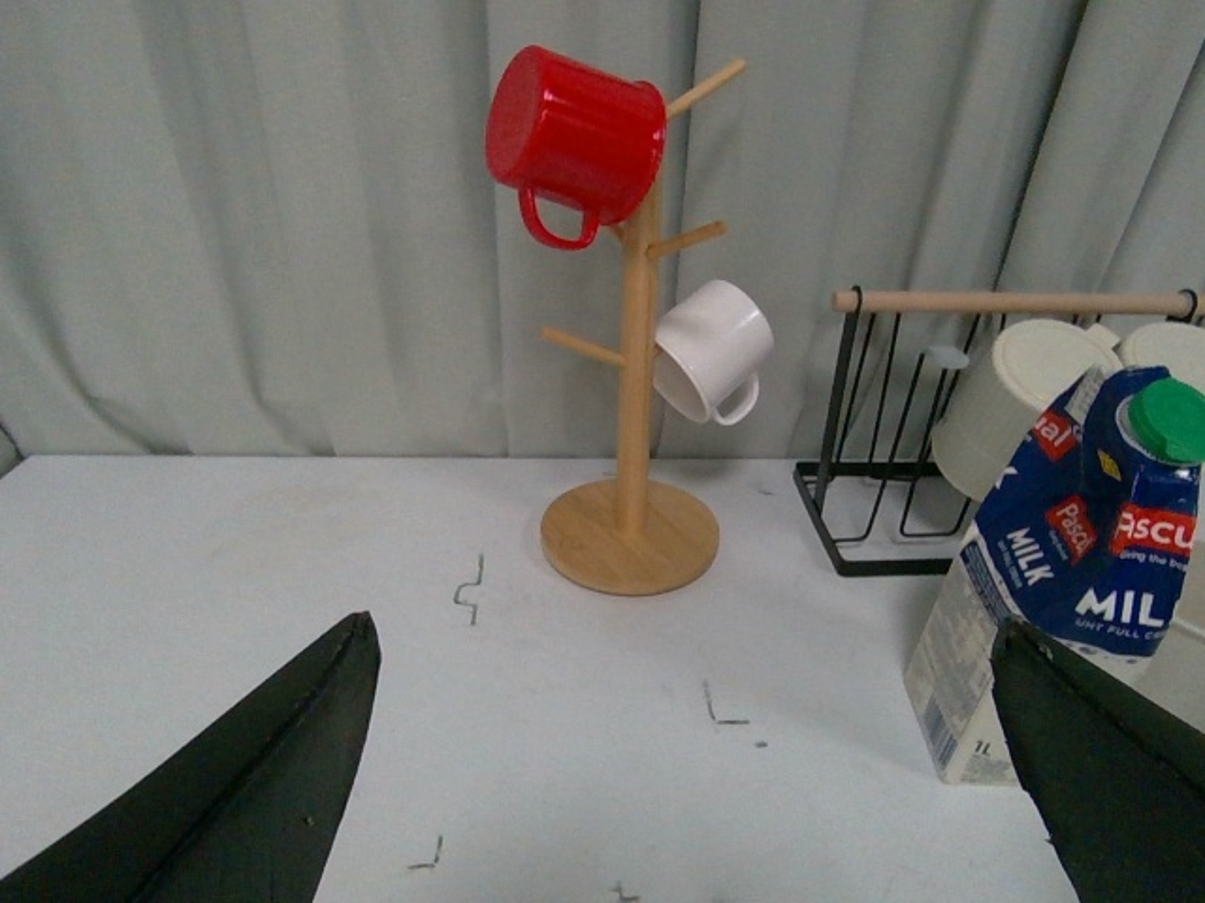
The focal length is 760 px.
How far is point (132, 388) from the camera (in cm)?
58.2
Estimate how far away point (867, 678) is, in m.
0.43
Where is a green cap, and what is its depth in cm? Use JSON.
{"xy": [1170, 409], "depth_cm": 27.6}
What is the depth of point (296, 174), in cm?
47.0
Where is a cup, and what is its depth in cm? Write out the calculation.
Pixel: (712, 339)
Opposite edges: (690, 418), (731, 285)
Size in the image = √((731 − 690)² + (418 − 285)²) = 139 px
True size ≈ 8.9 cm
Depth = focal length × true size / size in the image = 760 × 8.9 / 139 = 48.7 cm
